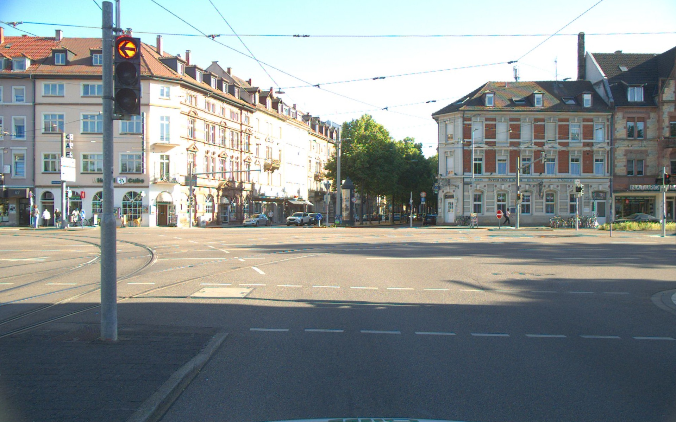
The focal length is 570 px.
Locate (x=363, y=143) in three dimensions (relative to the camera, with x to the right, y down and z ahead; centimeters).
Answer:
(235, -729, 6798)

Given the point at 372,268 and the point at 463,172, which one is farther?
the point at 463,172

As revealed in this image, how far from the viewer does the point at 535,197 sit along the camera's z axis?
2285 inches

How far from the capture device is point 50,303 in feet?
27.9

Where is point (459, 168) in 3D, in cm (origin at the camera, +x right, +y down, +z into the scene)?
(1184, -375, 5790)

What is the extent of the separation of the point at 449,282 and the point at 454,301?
7.62 ft

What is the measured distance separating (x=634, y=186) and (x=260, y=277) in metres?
53.9

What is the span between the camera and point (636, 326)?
7753 millimetres

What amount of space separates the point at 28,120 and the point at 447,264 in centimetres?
5505

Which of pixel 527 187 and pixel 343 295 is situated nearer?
pixel 343 295

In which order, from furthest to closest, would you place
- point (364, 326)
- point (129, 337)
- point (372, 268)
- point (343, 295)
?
point (372, 268) > point (343, 295) > point (364, 326) > point (129, 337)

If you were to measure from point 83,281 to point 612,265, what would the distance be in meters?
13.1

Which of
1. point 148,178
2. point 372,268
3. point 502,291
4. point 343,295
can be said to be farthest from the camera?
point 148,178

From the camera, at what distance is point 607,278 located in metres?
12.7

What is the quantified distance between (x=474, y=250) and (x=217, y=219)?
51.1 metres

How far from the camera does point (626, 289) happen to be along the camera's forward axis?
11173mm

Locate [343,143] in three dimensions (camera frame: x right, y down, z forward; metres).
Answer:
(0.03, -7.38, 68.86)

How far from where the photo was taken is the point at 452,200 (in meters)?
59.0

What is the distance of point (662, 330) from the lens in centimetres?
745

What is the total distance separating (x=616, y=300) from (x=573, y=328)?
9.18 ft

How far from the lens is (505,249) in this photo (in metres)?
20.6

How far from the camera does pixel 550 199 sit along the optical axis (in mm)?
62234

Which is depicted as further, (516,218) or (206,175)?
(206,175)
